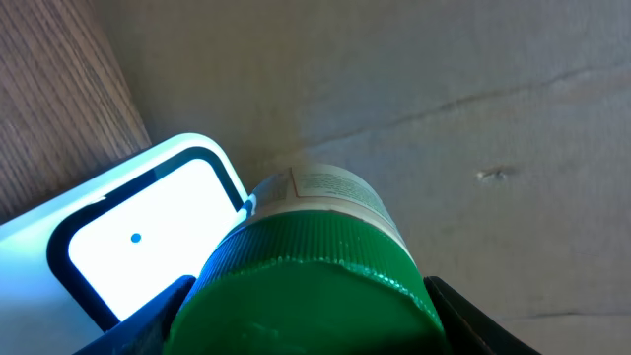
depth of the spot at pixel (157, 54)
Give it in mm. A rough figure will do. Digits only.
226
Estimate depth: the spot at pixel (305, 103). Give it in mm. A rough figure will do. Digits only.
204
How far from the camera would you say the spot at pixel (182, 189) is? Give it in mm. A rough figure will do. Digits only.
150
need distance the spot at pixel (305, 103) to the spot at pixel (366, 90)
Give it in mm. A rough figure will do. Digits only.
39
Find the depth of the spot at pixel (366, 90). Give it in mm. A rough figure will do. Digits only.
190
What is the depth value of the spot at pixel (442, 63)? Give it in mm. A rough figure will do. Digits only.
174
Estimate the real-world distance between the spot at pixel (442, 63) and the spot at pixel (550, 178). Give it in mm. A rough figure will do. Digits only.
86
